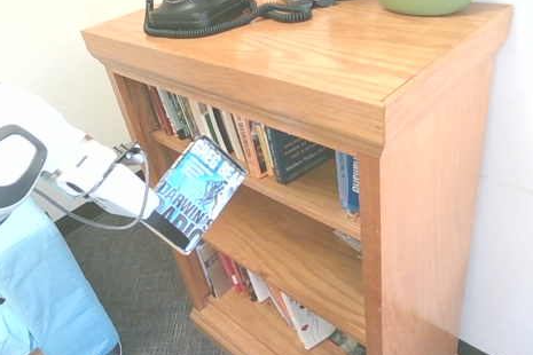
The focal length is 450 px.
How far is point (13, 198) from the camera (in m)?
0.545
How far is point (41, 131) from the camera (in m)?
0.596
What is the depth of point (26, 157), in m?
0.559
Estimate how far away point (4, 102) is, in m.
0.578
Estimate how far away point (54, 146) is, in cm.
60.5
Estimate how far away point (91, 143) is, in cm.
63.4
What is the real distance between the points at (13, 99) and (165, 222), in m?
0.269
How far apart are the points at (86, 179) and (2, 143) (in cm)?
10.4
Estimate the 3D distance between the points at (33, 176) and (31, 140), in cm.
4.7
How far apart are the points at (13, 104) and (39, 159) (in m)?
0.081
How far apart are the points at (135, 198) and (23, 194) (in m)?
0.133
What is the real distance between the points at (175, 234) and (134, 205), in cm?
12.8
